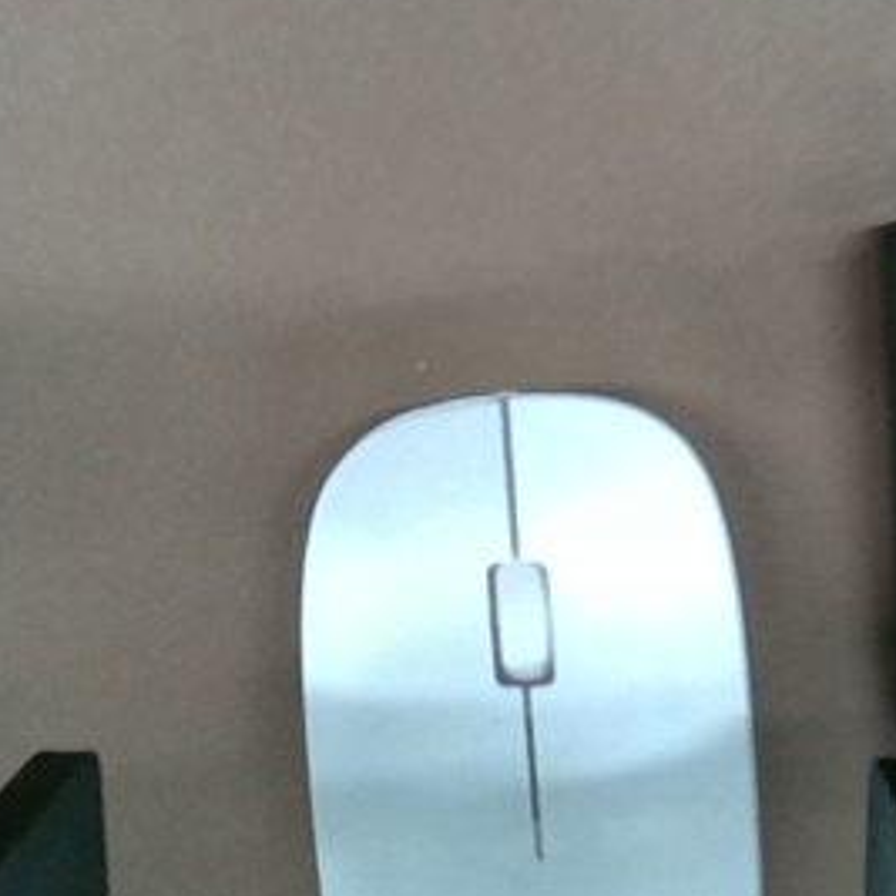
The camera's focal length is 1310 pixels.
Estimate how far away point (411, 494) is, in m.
0.16
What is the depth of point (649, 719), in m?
0.16
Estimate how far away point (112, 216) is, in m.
0.17
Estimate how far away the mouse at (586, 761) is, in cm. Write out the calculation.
Actual size ≈ 5.6 cm
Opposite edges: (311, 780), (753, 750)
Size in the image = √((753 - 311)² + (780 - 750)²) = 443 px
Distance from the camera = focal length · actual size / size in the image = 1310 · 5.6 / 443 = 16.6 cm
